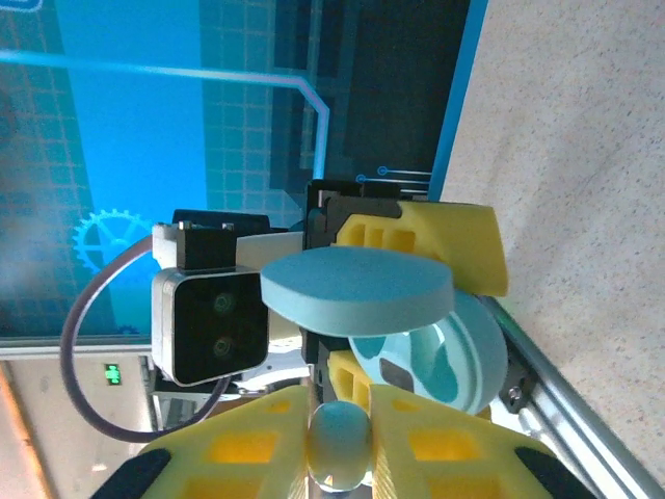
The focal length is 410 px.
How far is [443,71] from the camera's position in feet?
2.260

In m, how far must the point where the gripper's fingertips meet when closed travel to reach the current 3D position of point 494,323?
0.046

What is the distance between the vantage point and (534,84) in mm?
475

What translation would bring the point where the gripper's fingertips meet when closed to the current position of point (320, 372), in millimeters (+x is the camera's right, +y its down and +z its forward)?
(-7, 17, 85)

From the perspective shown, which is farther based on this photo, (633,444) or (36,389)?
(36,389)

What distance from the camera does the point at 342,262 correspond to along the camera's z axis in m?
0.111

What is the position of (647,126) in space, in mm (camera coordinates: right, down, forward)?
(263, -107, 338)

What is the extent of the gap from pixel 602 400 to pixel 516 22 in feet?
1.481

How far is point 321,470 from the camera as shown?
0.083 metres

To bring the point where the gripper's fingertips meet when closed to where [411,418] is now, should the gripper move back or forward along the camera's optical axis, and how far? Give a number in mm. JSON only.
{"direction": "back", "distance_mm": 21}

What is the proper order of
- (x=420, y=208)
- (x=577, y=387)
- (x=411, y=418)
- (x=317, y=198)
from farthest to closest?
(x=577, y=387)
(x=317, y=198)
(x=420, y=208)
(x=411, y=418)

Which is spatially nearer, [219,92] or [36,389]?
[219,92]

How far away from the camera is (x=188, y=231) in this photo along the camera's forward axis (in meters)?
0.157

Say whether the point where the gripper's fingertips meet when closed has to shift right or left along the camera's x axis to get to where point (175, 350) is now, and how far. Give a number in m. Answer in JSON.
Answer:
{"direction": "left", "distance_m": 0.059}

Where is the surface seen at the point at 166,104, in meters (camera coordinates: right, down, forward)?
(-0.267, -0.238, 0.645)

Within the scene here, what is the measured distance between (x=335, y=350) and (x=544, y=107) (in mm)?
432

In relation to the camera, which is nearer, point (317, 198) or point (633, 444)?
point (317, 198)

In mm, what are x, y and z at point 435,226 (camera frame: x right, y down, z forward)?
(31, -8, 122)

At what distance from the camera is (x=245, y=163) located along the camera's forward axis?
71.2cm

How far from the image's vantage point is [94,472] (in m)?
3.934

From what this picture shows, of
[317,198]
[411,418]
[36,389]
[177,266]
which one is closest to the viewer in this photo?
[411,418]

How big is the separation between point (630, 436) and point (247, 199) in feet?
2.059

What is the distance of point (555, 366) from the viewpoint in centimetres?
43.6

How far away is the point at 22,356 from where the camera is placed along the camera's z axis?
2.650 ft

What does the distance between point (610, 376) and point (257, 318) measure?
0.361 meters

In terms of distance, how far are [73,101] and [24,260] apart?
0.314 metres

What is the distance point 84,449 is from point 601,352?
4.563m
